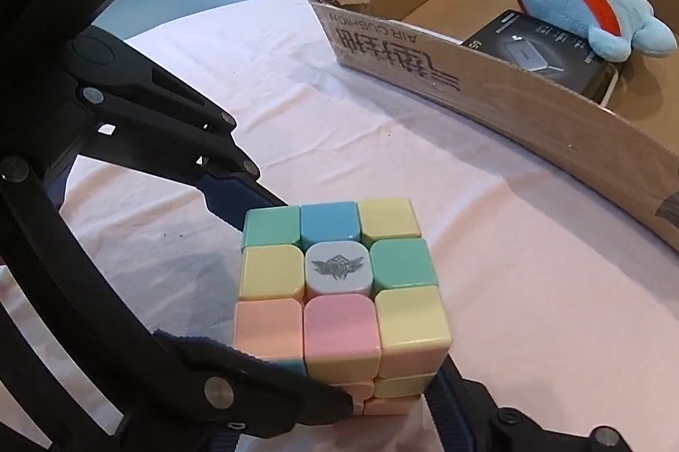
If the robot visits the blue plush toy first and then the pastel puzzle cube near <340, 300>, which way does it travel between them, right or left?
left

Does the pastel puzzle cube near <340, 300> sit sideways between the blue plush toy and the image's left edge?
yes

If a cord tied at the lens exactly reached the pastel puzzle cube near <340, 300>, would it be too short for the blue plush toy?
yes

